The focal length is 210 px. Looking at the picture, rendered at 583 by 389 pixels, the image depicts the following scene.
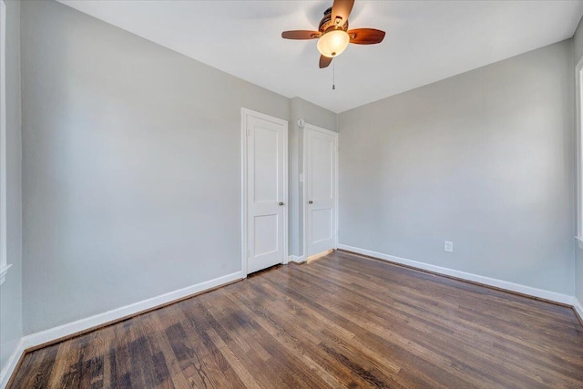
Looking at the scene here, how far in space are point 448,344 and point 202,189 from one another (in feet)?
8.38

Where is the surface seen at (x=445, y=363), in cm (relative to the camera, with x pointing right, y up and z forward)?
(100, -110, 136)

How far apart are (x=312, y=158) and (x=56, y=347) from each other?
330 centimetres

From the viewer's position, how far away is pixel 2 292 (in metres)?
1.22

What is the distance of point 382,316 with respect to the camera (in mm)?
1872

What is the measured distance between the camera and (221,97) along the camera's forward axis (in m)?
2.49

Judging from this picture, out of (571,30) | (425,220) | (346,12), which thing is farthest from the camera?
(425,220)

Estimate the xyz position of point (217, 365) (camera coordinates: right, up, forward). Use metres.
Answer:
(-0.49, -1.12, 1.37)

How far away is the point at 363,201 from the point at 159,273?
9.82 feet

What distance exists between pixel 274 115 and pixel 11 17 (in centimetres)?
229

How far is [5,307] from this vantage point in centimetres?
126

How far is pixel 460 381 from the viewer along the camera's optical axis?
124 cm

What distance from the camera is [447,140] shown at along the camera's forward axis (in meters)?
2.69

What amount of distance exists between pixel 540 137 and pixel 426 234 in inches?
59.6

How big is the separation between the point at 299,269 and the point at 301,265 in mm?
146

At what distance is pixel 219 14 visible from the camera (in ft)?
5.61

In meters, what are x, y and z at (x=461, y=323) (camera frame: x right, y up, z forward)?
(1.43, -1.09, 1.76)

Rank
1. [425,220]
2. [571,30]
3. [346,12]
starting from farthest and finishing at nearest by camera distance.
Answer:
[425,220] → [571,30] → [346,12]

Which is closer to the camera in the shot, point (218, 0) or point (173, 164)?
point (218, 0)

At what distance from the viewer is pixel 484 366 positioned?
4.40 feet

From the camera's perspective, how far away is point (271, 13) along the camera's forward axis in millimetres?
1689

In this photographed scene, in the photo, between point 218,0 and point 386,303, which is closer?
point 218,0

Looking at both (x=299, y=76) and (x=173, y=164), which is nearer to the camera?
(x=173, y=164)
